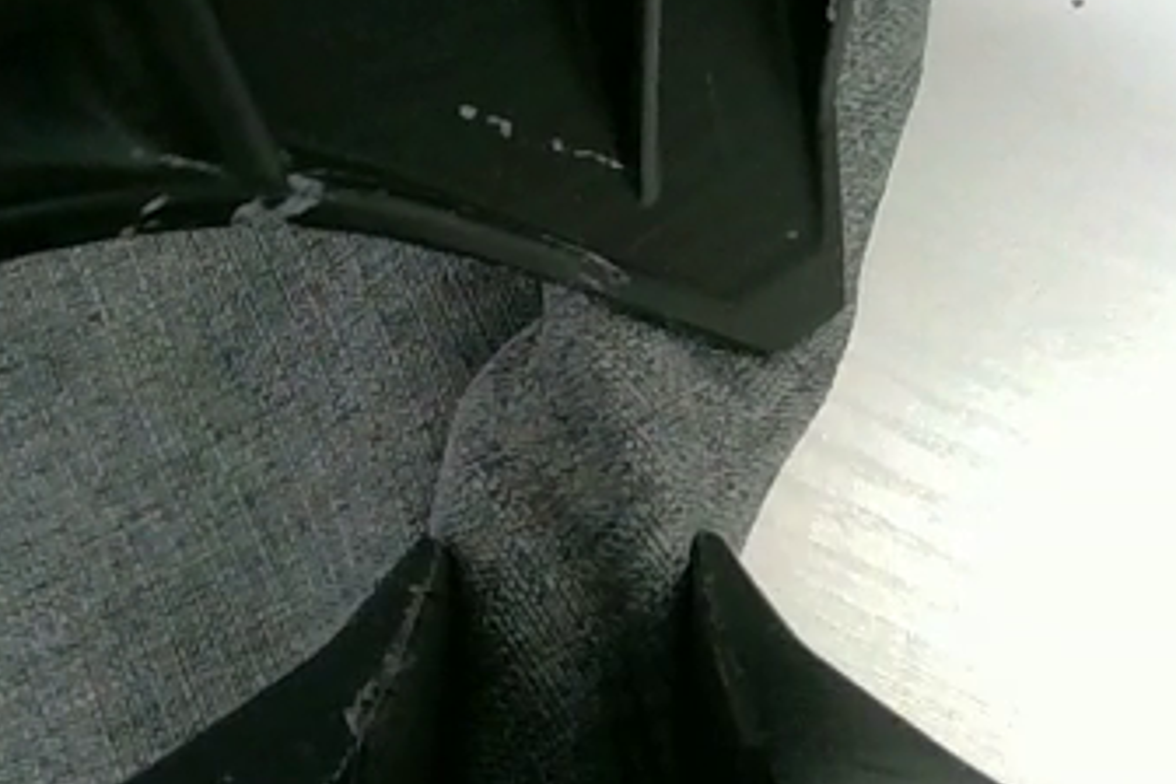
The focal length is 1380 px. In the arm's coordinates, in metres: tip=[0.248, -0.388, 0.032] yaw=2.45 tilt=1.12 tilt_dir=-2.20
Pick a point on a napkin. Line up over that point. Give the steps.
Napkin: pixel (141, 502)
Going straight down, the gripper lands at: (560, 569)
Offset right in the image ≈ -0.056 m
Offset up in the image ≈ 0.012 m
Image right, in the arm's axes = (cos(yaw), sin(yaw)) = (cos(2.45), sin(2.45)) = (-0.770, 0.638)
Image up, in the arm's axes = (-sin(yaw), cos(yaw)) = (-0.638, -0.770)
Move = offset right × image right + offset up × image up = -0.056 × (-0.770, 0.638) + 0.012 × (-0.638, -0.770) = (0.035, -0.045) m
Target = tip + move = (0.248, -0.388) + (0.035, -0.045) = (0.283, -0.433) m
Length of the move = √(0.035² + (-0.045)²) = 0.057 m
Lined up before the move (within 0.02 m)? 0.057 ≥ 0.02, so no
